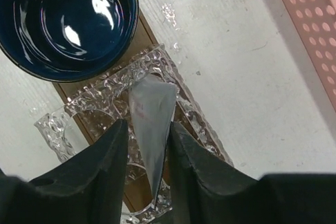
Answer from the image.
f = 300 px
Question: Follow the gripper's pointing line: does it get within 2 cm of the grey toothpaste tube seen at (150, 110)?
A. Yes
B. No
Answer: A.

